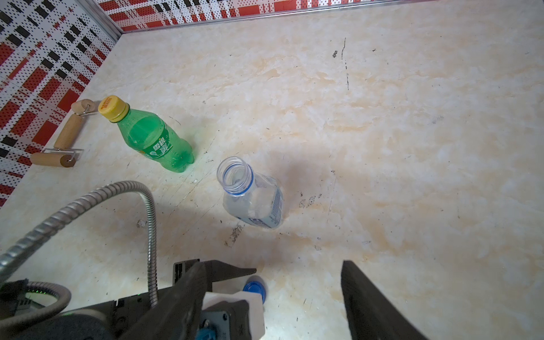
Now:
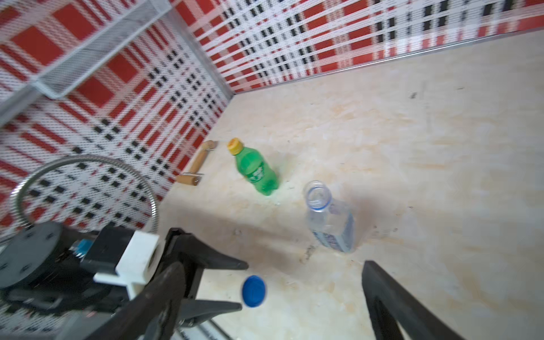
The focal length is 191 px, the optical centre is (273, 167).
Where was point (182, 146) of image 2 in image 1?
[36, 108]
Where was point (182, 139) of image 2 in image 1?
[33, 97]
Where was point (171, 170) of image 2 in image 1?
[22, 146]
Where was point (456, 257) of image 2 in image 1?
[369, 214]
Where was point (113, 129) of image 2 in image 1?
out of view
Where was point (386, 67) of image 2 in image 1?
[308, 19]
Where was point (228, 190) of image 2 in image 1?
[125, 169]
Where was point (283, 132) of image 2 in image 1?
[196, 89]
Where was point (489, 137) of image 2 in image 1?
[394, 100]
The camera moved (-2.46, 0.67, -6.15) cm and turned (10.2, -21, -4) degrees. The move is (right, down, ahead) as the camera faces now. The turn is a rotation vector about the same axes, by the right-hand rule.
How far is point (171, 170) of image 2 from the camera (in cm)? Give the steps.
In image 1: (22, 146)
Lens distortion: small
Without the rotation = (22, 146) rotated by (-10.2, 21, 4) degrees = (156, 171)
Disparity in x = 156 − 171 = -15 px
Pixels from centre = 156 − 273 = -117 px
Depth = (focal length × move right − pixels from centre × move ahead) ÷ disparity = (191 × (-2.46) − (-117) × (-6.15)) ÷ (-15) = (-469.86 − 719.55) ÷ (-15) = -1189.41 ÷ (-15) = 79.3 cm
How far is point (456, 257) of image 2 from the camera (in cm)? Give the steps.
In image 1: (369, 214)
Lens distortion: small
Without the rotation = (369, 214) rotated by (-10.2, 21, 4) degrees = (491, 289)
Disparity in x = 491 − 456 = 35 px
Pixels from centre = 491 − 273 = 218 px
Depth = (focal length × move right − pixels from centre × move ahead) ÷ disparity = (191 × (-2.46) − 218 × (-6.15)) ÷ 35 = (-469.86 − (-1340.7)) ÷ 35 = 870.84 ÷ 35 = 24.9 cm
